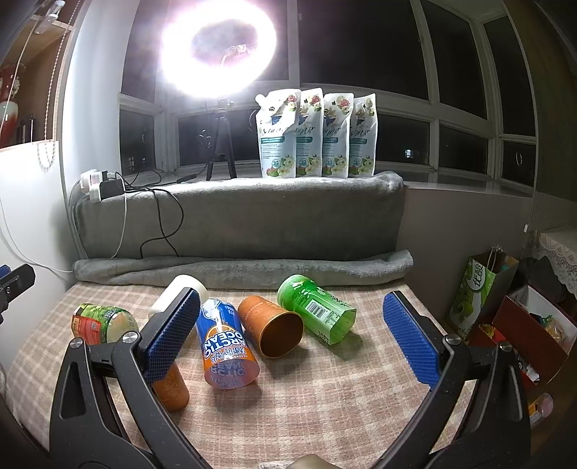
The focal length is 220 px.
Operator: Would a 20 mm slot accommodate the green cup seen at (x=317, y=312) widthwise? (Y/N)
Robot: N
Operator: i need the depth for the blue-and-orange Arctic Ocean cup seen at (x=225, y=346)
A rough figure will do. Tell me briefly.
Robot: 213 mm from the camera.
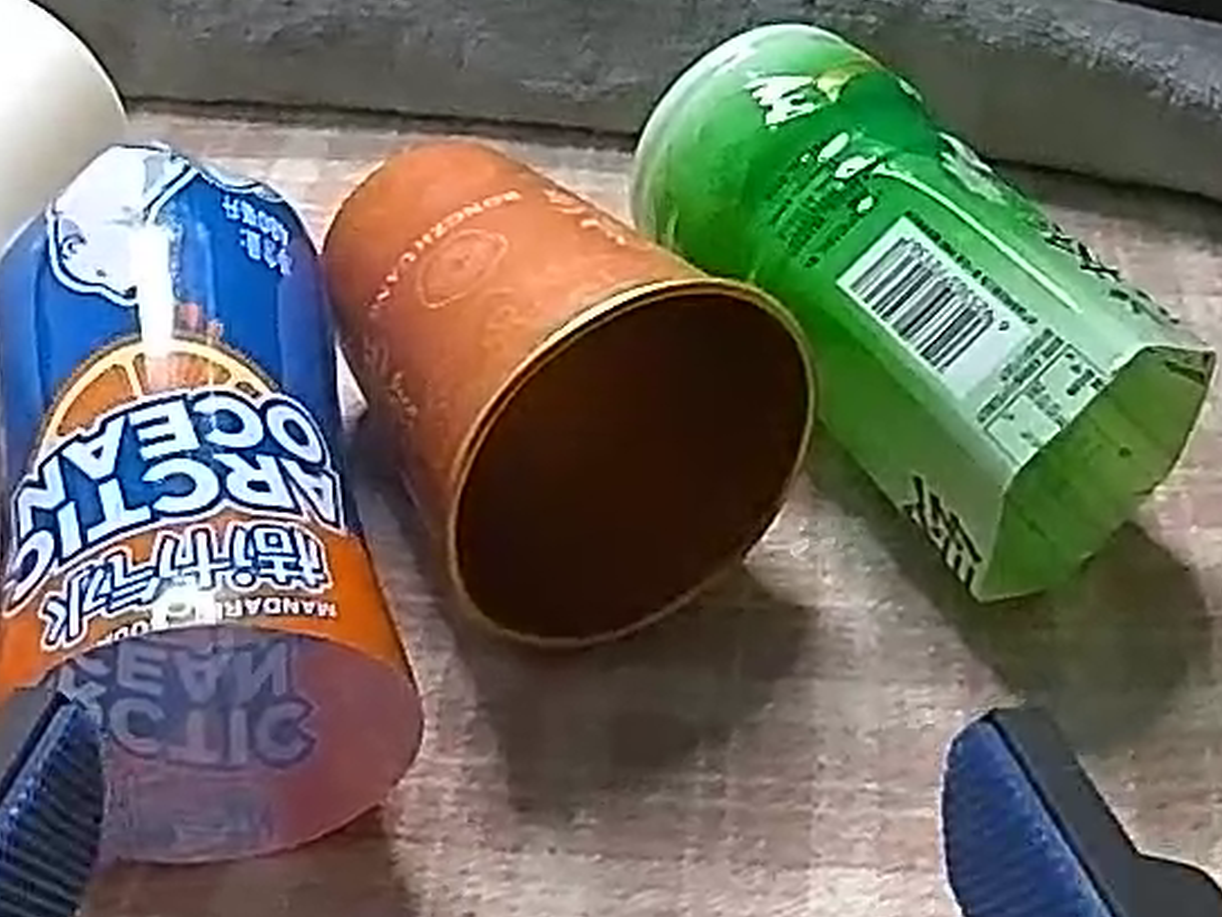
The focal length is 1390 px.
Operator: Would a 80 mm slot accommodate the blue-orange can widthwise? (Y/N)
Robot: Y
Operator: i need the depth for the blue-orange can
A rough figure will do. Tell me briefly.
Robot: 188 mm from the camera.
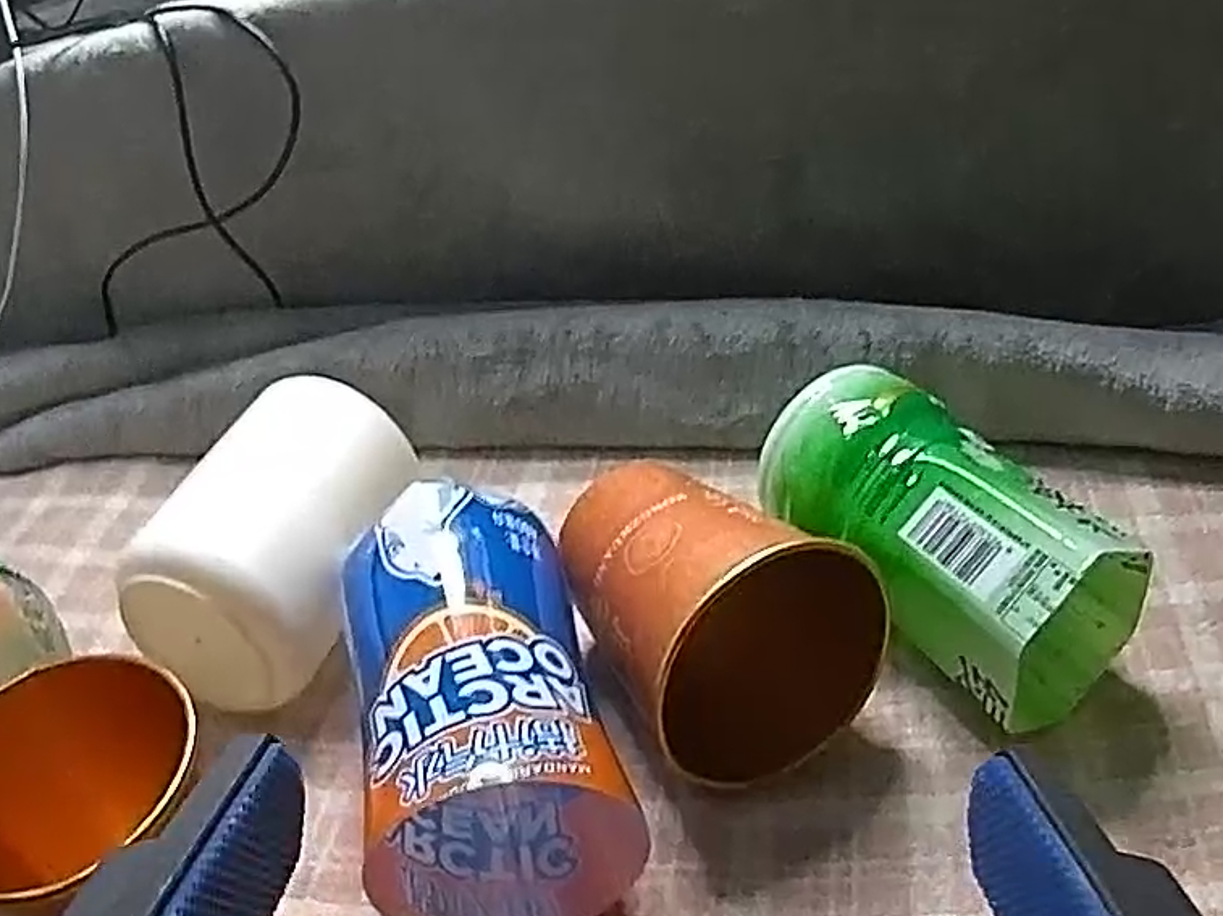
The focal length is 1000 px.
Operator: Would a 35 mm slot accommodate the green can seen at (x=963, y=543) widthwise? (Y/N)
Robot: N
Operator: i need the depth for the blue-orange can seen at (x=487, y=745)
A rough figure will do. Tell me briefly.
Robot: 201 mm from the camera.
